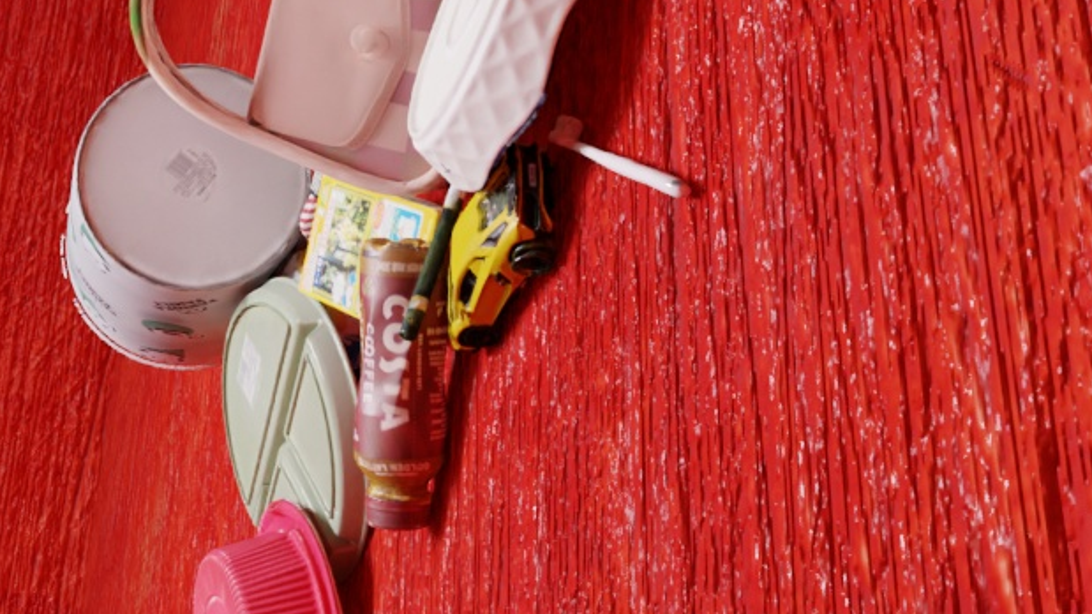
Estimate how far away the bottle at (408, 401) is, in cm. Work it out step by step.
Edge pixels: (408, 239), (397, 528)
Physical size ≈ 17.7 cm
Size in pixels = √((408 − 397)² + (528 − 239)²) = 289 px
Focal length ≈ 1620 px
Distance from the camera = focal length × physical size ÷ size in pixels = 1620 × 17.7 ÷ 289 = 99.2 cm
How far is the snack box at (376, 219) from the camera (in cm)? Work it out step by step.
Edge pixels: (379, 193), (348, 317)
Physical size ≈ 8.6 cm
Size in pixels = √((379 − 348)² + (317 − 193)²) = 128 px
Distance from the camera = focal length × physical size ÷ size in pixels = 1620 × 8.6 ÷ 128 = 108.8 cm
